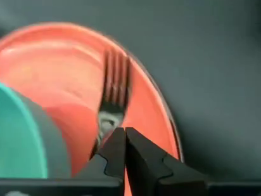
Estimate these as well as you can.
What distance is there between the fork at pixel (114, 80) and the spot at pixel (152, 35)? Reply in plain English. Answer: Approximately 58 mm.
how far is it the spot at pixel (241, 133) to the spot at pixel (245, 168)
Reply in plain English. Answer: roughly 24 mm
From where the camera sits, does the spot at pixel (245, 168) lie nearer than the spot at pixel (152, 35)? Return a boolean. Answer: true
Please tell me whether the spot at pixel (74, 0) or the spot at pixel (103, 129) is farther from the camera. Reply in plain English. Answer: I think the spot at pixel (74, 0).
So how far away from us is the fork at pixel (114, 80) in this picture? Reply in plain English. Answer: Around 169 mm.
